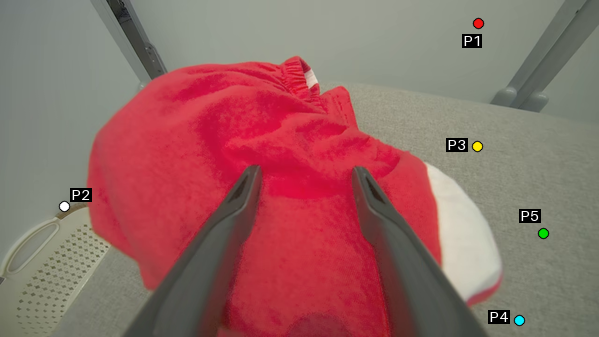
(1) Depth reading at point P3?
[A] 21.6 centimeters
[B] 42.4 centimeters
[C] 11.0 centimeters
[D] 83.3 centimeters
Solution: A
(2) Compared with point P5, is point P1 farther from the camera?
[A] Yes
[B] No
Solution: A
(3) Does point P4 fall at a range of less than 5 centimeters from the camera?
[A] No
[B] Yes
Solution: A
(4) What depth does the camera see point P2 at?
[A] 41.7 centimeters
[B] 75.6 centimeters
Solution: A
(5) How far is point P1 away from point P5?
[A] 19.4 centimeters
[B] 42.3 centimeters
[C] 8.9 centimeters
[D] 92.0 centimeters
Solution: B
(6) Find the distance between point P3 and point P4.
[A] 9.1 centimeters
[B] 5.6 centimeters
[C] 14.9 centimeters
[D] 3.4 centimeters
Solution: C
